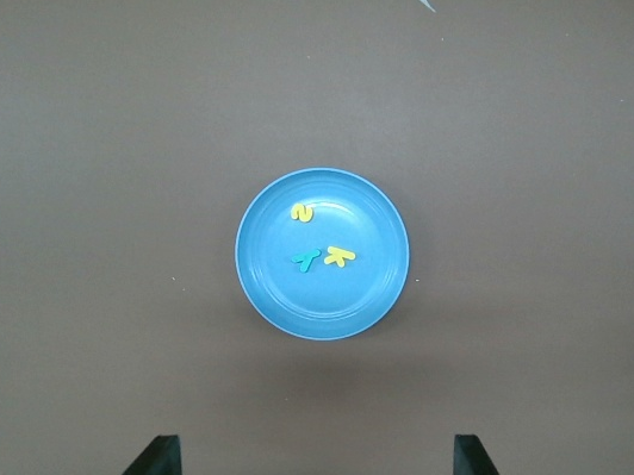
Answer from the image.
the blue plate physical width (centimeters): 19.8
